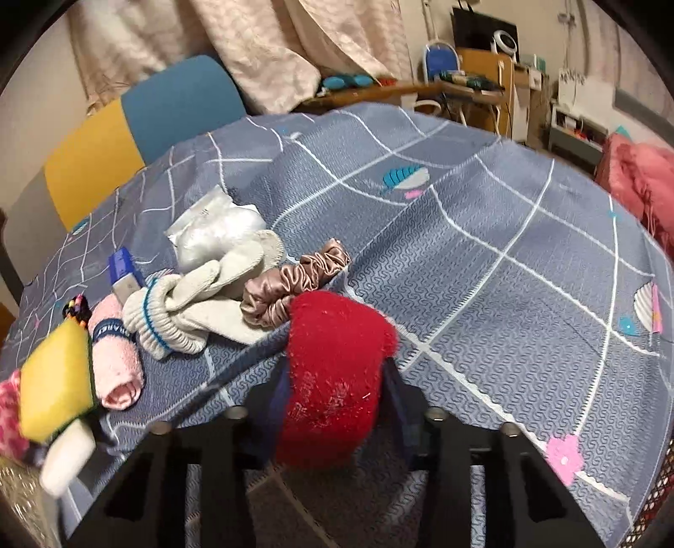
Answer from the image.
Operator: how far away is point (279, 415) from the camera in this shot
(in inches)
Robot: 3 in
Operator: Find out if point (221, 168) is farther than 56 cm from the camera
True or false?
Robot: False
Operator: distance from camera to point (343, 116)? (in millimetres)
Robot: 297 mm
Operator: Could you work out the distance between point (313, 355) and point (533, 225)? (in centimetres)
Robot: 22 cm
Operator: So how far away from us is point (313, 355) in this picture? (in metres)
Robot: 0.11 m
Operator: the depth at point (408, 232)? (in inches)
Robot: 7 in
